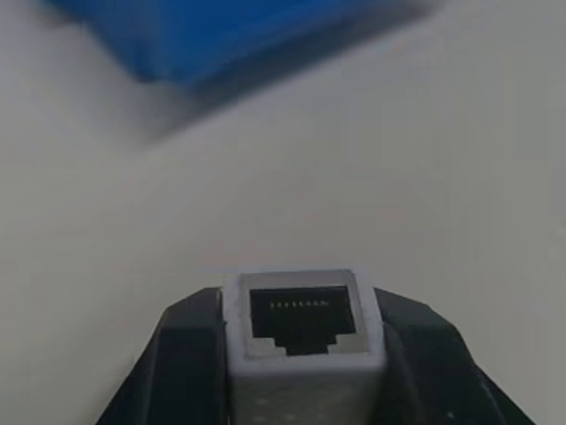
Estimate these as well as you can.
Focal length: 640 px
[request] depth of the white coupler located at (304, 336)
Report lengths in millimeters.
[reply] I'd estimate 78 mm.
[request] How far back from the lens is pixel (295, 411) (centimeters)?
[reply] The depth is 8.0 cm.
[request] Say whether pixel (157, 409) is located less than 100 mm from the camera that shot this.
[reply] yes
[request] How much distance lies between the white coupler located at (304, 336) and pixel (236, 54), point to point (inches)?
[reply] Roughly 4.1 in in a straight line.
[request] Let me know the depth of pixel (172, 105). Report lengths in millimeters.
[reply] Pixel (172, 105) sits about 164 mm away.
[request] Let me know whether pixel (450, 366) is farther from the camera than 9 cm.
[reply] no
